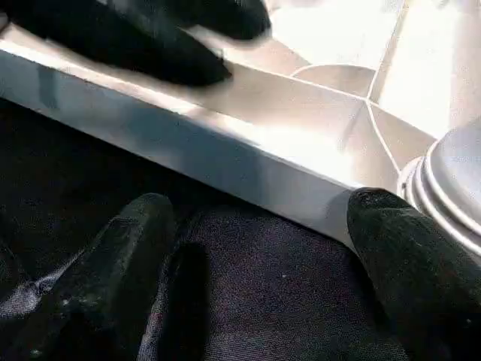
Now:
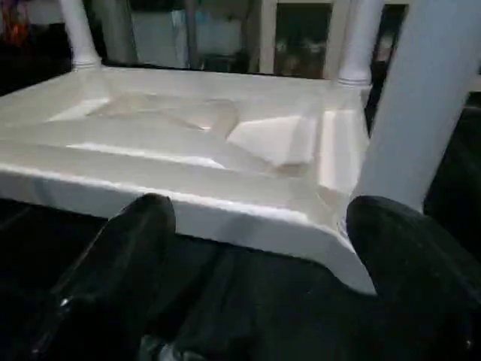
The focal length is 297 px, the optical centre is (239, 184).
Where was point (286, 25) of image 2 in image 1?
out of view
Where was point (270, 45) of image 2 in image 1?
out of view
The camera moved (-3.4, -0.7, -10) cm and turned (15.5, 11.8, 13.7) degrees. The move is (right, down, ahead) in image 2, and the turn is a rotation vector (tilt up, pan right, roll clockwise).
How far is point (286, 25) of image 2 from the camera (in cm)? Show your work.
Match in image 1: out of view, so can't triangulate
Estimated depth ≈ 118.8 cm
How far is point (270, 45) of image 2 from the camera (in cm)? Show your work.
Match in image 1: out of view, so can't triangulate
Estimated depth ≈ 122.1 cm
